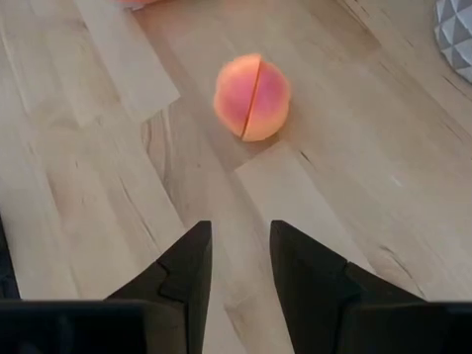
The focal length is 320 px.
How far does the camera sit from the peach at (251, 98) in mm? roughly 193 millimetres
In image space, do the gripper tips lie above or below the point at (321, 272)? above
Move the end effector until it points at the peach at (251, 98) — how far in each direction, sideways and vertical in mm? 10 millimetres right, 33 millimetres up
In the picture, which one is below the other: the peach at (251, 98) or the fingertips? the fingertips
